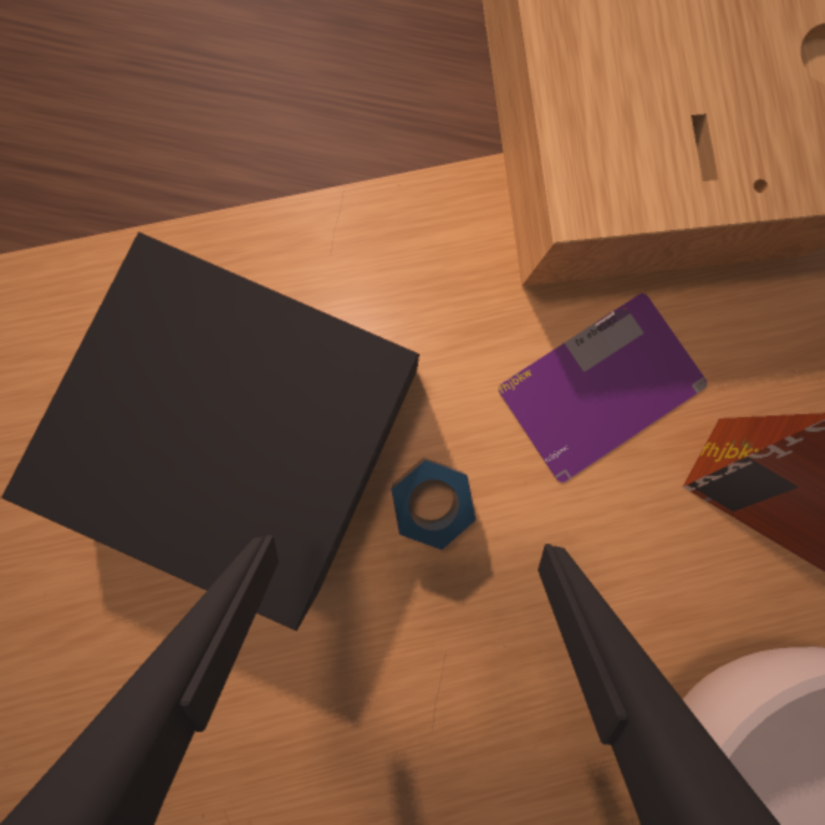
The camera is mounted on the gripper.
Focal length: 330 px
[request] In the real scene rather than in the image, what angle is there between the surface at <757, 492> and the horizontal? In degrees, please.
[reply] 50 degrees.
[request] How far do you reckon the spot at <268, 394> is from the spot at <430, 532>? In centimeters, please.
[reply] 8 cm.
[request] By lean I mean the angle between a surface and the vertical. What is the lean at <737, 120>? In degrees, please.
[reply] 90 degrees.
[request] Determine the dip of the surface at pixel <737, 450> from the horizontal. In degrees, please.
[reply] 90 degrees.
